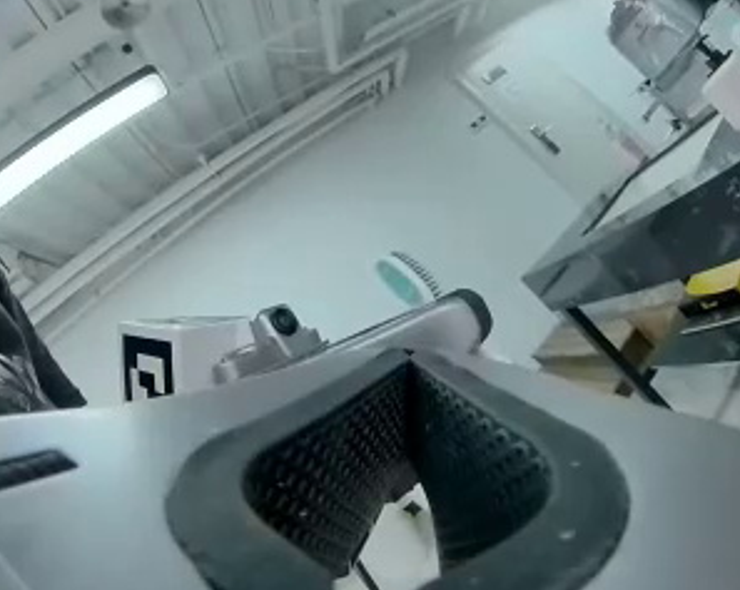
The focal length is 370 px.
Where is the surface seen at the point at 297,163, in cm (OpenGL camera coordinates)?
(-62.4, 106.8, -298.9)

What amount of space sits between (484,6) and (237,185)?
2.938 meters

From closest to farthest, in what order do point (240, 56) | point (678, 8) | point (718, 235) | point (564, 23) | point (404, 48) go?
point (718, 235)
point (678, 8)
point (240, 56)
point (404, 48)
point (564, 23)

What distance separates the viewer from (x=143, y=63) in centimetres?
167.7

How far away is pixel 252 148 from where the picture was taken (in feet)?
8.433

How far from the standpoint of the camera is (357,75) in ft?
8.248

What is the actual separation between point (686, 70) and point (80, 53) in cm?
294.8

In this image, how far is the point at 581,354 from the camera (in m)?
1.991

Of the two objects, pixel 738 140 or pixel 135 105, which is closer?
pixel 738 140

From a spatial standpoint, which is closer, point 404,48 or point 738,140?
point 738,140

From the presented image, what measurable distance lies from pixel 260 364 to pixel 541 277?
1033mm

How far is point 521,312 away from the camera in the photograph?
280.6 centimetres

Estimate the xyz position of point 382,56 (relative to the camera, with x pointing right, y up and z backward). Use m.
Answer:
(0.068, 1.860, -2.545)

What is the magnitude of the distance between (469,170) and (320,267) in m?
1.488

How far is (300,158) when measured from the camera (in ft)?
9.821

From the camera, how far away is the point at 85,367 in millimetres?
2744

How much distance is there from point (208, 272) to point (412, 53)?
2792 millimetres

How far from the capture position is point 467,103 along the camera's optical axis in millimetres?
3124

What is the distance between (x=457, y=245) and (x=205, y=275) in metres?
1.951

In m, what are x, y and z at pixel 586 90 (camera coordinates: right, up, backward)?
(2.131, 1.867, -2.897)

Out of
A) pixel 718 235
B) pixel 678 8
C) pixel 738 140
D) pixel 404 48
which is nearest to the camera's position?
pixel 738 140

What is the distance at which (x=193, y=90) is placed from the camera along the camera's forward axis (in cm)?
205.6

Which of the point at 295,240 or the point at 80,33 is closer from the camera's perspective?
the point at 80,33
